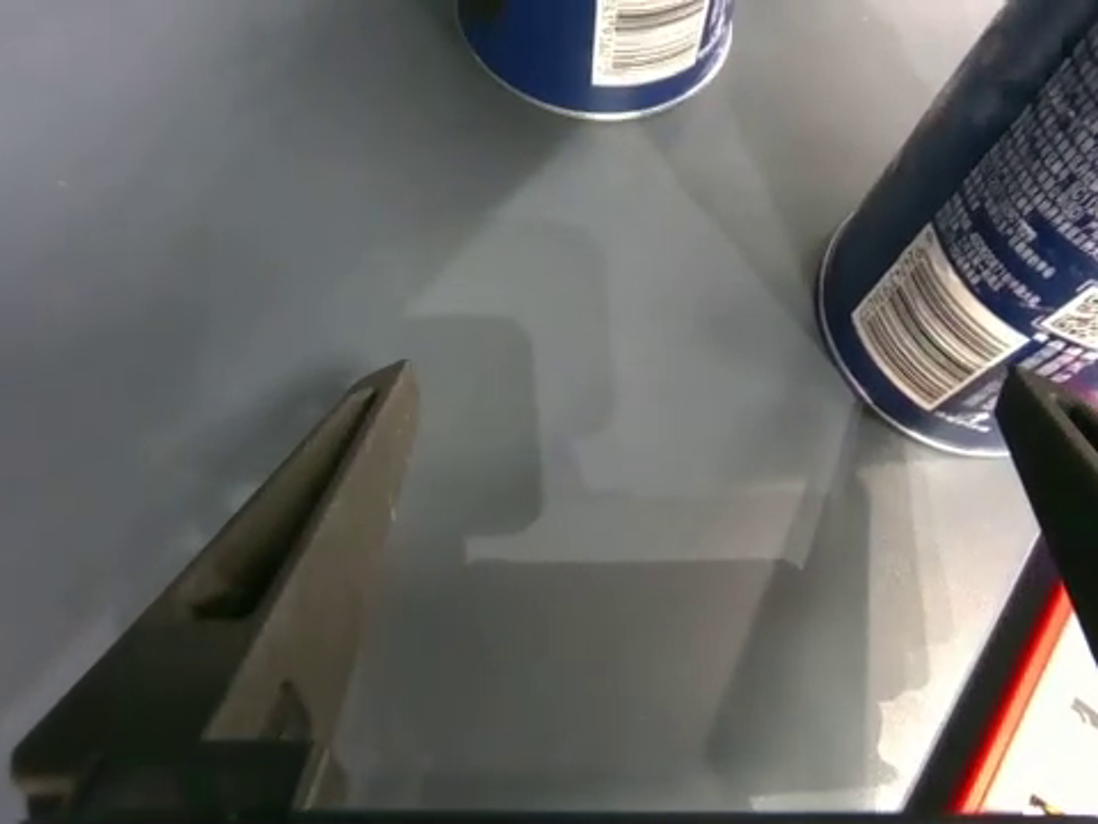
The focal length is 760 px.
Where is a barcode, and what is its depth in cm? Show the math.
Pixel: (927, 339)
Opposite edges: (886, 275), (974, 378)
Apparent span = √((974 - 886)² + (378 - 275)²) = 135 px
Actual span ≈ 2.3 cm
Depth = focal length × actual span / apparent span = 760 × 2.3 / 135 = 12.9 cm
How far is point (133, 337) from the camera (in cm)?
14.6
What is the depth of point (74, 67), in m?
0.165
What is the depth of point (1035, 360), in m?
0.120
